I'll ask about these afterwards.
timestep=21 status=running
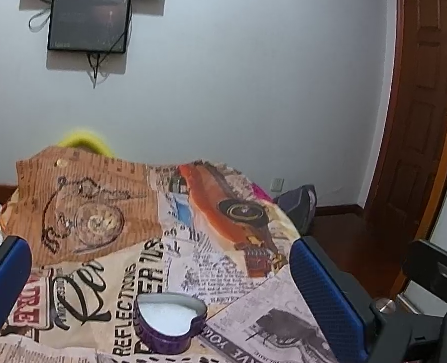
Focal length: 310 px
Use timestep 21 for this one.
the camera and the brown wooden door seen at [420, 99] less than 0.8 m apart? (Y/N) N
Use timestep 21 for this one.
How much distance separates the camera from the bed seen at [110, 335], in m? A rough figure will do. 0.4 m
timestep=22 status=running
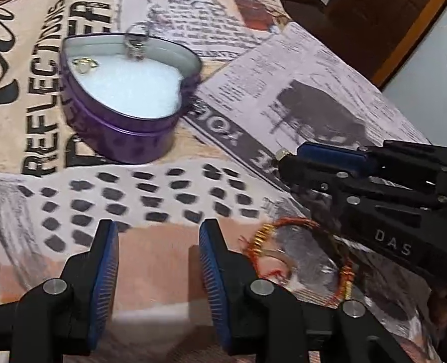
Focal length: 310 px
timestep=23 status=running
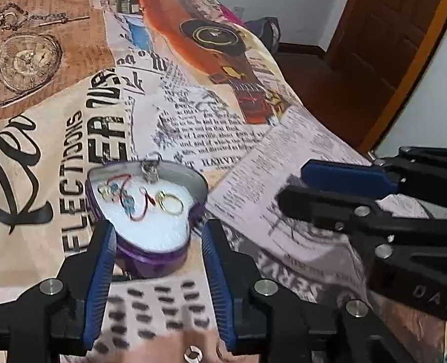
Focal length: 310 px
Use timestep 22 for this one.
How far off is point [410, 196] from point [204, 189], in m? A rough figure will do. 0.1 m
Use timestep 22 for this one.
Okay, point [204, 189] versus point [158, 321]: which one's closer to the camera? Point [158, 321]
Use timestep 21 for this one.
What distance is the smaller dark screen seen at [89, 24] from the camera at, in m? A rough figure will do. 1.2 m
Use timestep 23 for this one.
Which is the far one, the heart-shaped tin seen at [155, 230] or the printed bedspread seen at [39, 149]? The printed bedspread
